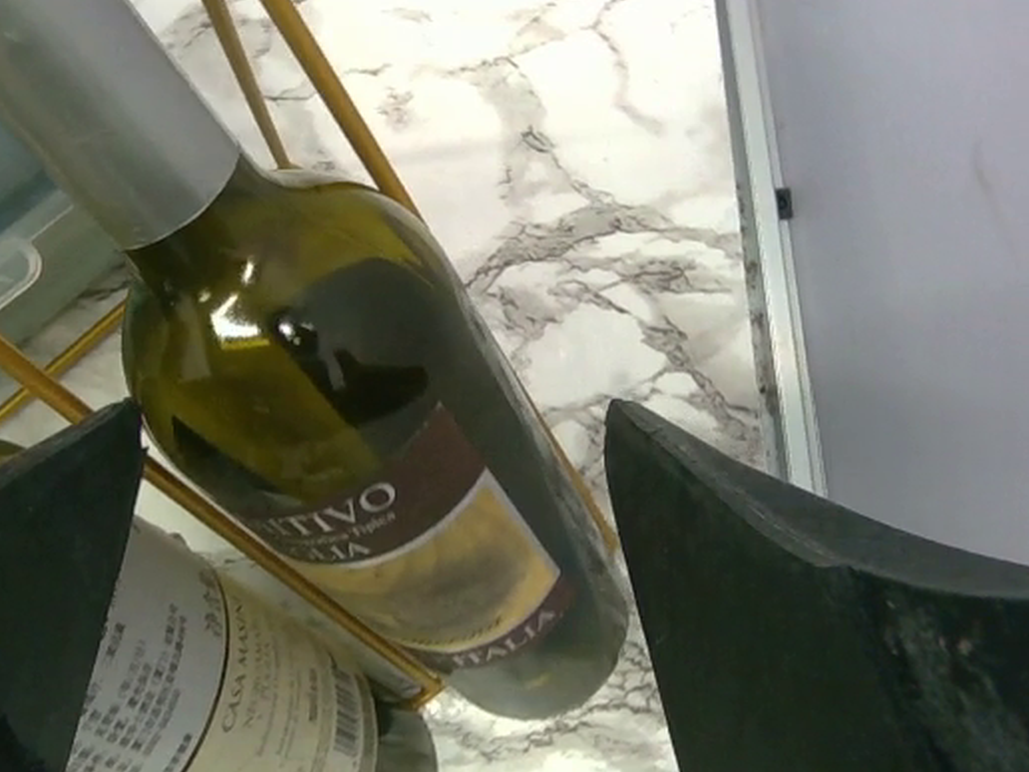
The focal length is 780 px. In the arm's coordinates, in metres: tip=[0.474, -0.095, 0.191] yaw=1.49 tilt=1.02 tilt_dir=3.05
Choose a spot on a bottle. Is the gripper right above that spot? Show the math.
Bottle: pixel (320, 374)
Spot straight below the gripper: (372, 421)
Gap right in the picture ≈ -0.009 m
Gap up in the picture ≈ 0.008 m
Picture right, in the arm's axes = (cos(yaw), sin(yaw)) = (cos(1.49), sin(1.49)) = (0.081, 0.997)
Picture up, in the arm's axes = (-sin(yaw), cos(yaw)) = (-0.997, 0.081)
Move = gap right × picture right + gap up × picture up = -0.009 × (0.081, 0.997) + 0.008 × (-0.997, 0.081) = (-0.009, -0.008) m
New position = tip + move = (0.474, -0.095) + (-0.009, -0.008) = (0.465, -0.103) m
Distance to move = √((-0.009)² + (-0.008)²) = 0.012 m
Lined up (within 0.02 m)? 0.012 < 0.02, so yes
